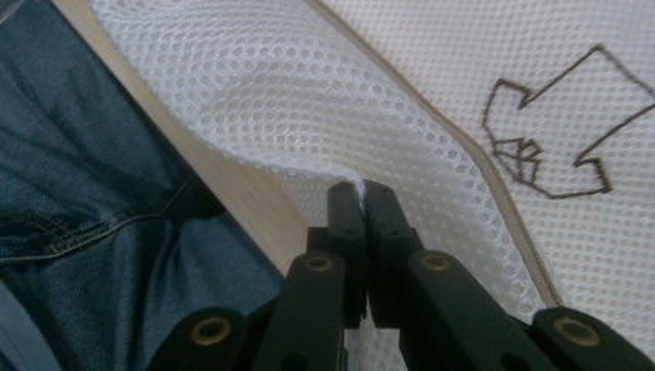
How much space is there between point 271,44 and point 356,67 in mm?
26

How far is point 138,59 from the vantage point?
10.8cm

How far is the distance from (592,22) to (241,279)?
0.737 feet

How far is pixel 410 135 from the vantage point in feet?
0.317

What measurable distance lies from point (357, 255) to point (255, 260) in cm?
15.6

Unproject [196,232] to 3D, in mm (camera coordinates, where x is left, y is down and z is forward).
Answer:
(94, 34, 243)

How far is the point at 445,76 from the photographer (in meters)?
0.155

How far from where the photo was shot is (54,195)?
218 millimetres

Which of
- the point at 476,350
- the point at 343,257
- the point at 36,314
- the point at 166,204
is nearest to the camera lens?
the point at 476,350

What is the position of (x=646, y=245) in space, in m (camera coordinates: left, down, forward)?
(-0.128, 0.024, 0.134)

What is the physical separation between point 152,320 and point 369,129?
0.621 ft

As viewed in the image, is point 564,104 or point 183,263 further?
point 183,263

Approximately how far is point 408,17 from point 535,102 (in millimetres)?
70

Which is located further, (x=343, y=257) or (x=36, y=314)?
(x=36, y=314)

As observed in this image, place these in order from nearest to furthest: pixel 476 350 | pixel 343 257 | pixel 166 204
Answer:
pixel 476 350 → pixel 343 257 → pixel 166 204

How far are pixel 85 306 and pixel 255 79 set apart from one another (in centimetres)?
18.6

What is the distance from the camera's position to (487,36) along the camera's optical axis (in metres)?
0.151

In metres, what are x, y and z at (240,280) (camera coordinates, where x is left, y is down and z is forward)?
(0.055, 0.061, 0.213)

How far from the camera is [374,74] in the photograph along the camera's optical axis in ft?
0.322

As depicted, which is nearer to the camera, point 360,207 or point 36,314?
point 360,207

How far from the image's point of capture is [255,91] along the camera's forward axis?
10.1 cm

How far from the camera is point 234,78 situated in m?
0.098

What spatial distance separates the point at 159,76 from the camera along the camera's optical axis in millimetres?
103
